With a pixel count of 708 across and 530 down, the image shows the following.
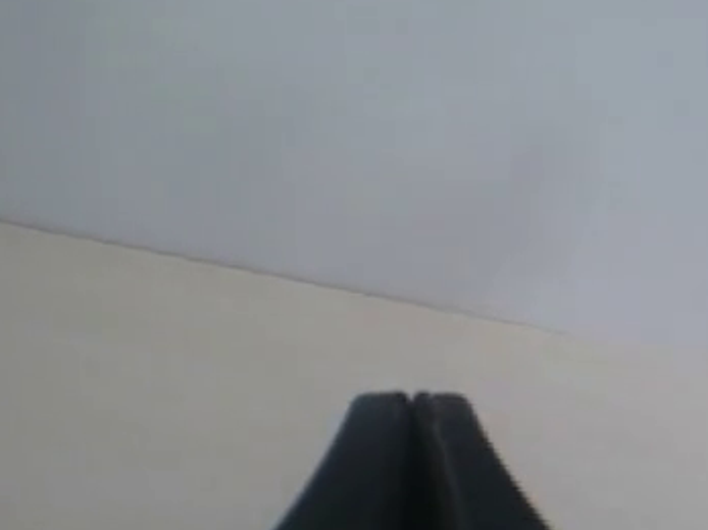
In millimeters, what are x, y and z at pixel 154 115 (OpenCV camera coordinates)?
(-134, -101, 680)

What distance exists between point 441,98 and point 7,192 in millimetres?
306

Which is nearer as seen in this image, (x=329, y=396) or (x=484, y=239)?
(x=329, y=396)

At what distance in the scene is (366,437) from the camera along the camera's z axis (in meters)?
0.10

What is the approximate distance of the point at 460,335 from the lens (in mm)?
827

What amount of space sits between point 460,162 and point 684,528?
308mm

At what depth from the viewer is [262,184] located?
0.73 m

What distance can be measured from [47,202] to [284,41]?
19.8 centimetres

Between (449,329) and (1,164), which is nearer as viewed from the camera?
(1,164)

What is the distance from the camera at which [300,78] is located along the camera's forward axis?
68.6 cm

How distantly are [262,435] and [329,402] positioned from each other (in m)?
0.07

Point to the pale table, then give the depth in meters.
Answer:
(66,369), 0.605 meters

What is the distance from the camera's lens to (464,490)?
3.67 inches

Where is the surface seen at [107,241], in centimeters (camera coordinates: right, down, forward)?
(-17.6, -1.7, 73.2)

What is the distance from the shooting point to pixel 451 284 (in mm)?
831

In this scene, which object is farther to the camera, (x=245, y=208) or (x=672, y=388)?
(x=672, y=388)

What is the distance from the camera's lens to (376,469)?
97 millimetres

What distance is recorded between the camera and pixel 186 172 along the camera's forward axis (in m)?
0.71
